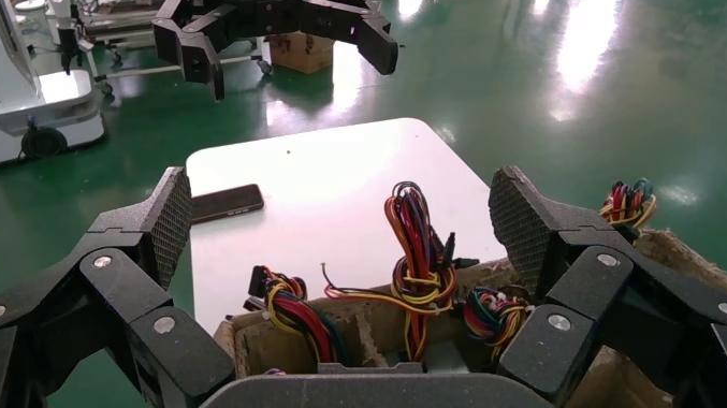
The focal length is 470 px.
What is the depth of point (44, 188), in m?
2.173
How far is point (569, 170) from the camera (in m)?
2.255
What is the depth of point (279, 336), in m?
0.364
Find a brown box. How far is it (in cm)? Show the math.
Pixel: (299, 51)
Edges: (269, 45), (332, 59)
Size in pixels = sqrt((332 - 269)^2 + (59 - 45)^2) = 65 px
Real size: about 44.9 cm
Distance from the camera = focal length * real size / size in pixels = 470 * 44.9 / 65 = 324.7 cm
